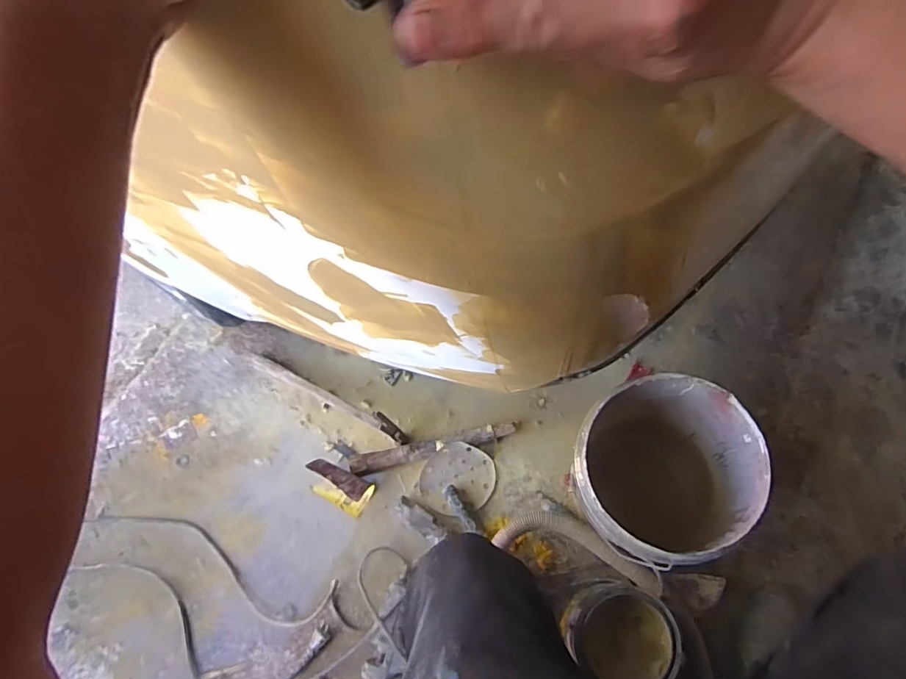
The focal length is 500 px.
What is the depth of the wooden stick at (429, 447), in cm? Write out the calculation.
Edge pixels: (348, 467), (515, 431)
Physical span ≈ 32.3 cm
Span in pixels = √((515 - 348)² + (467 - 431)²) = 171 px
Depth = focal length · physical span / span in pixels = 500 · 32.3 / 171 = 94.4 cm
